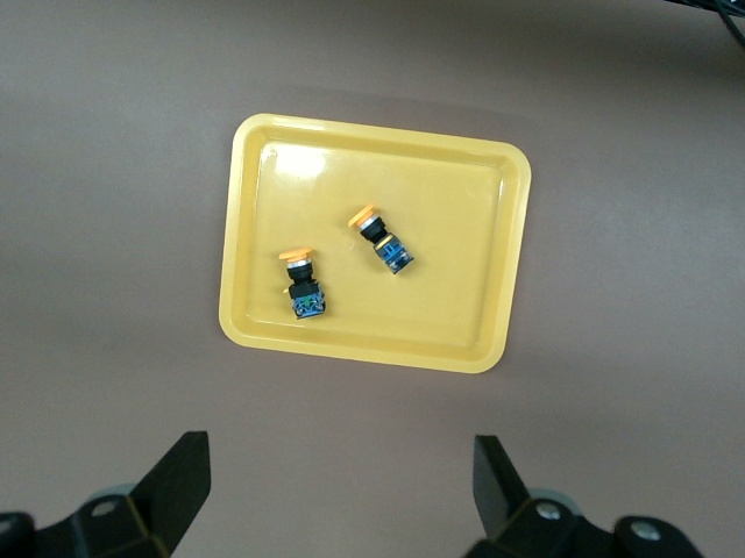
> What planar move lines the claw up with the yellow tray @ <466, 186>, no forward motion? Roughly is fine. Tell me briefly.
Shift it 12 centimetres to the right and 13 centimetres up.
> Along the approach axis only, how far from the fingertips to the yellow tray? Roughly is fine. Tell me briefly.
The yellow tray: 38 centimetres.
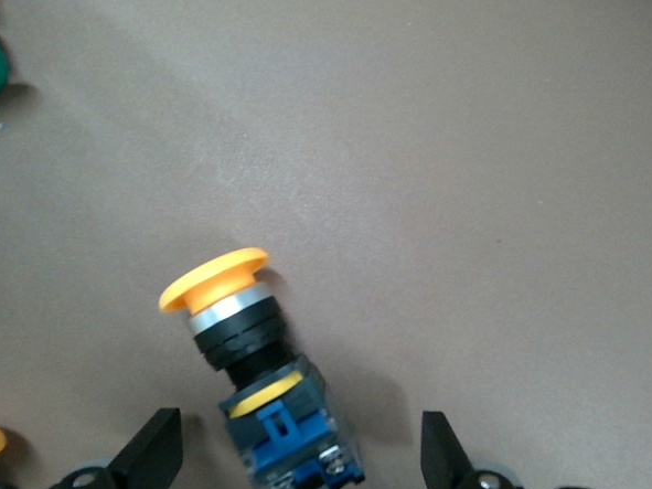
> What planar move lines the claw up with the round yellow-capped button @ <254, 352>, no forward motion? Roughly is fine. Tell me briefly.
Shift it 1 centimetre to the left and 4 centimetres up.
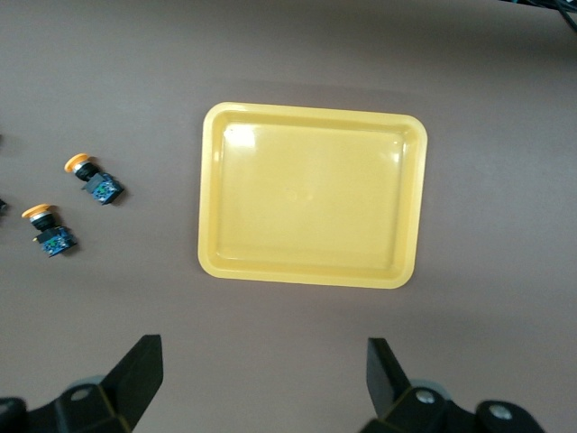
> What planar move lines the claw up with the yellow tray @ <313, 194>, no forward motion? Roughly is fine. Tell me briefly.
Shift it 5 centimetres to the right and 5 centimetres up.
